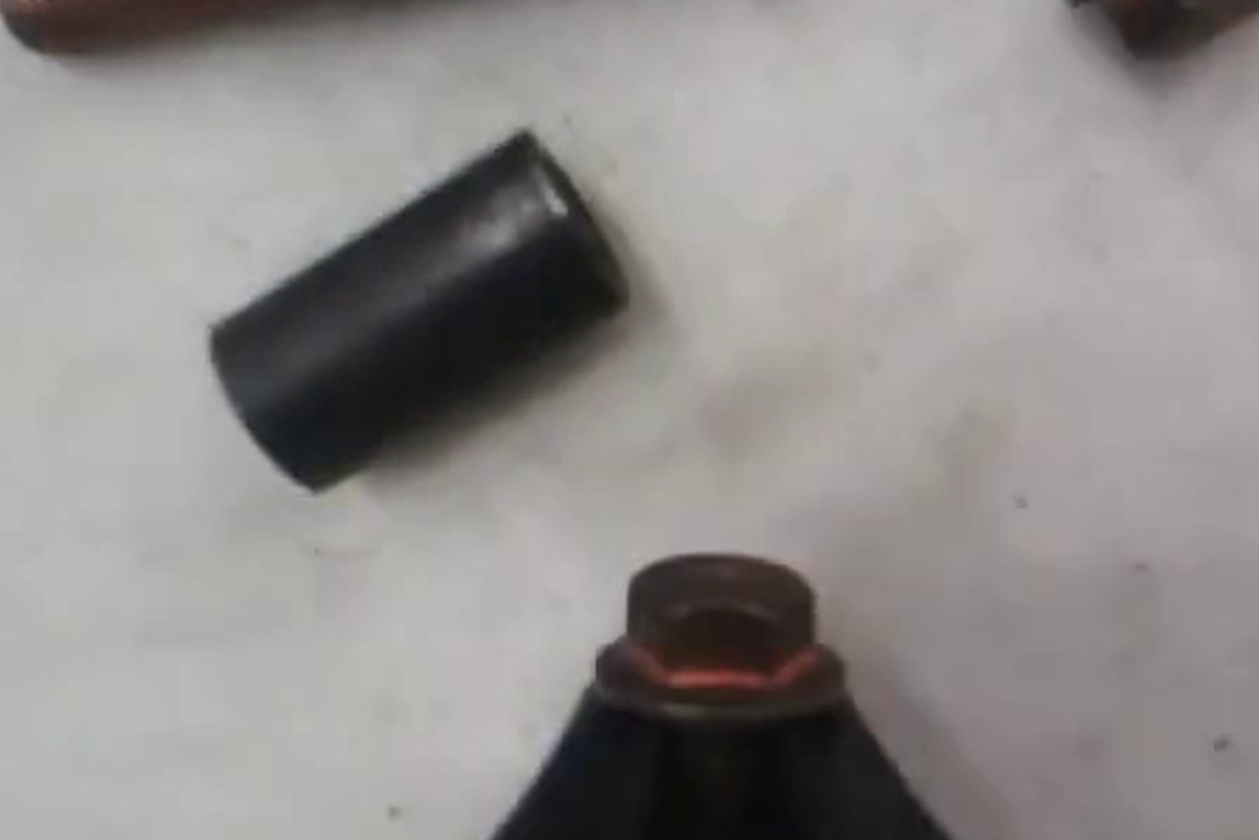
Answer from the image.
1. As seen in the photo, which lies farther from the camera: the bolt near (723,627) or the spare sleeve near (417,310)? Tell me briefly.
That's the spare sleeve.
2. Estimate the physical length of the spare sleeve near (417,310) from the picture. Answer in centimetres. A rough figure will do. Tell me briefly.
4 centimetres end to end.
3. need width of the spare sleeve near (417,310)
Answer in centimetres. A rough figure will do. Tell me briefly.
My estimate is 2 centimetres.
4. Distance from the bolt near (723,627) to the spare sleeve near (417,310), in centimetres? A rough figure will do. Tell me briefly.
Roughly 4 centimetres in a straight line.
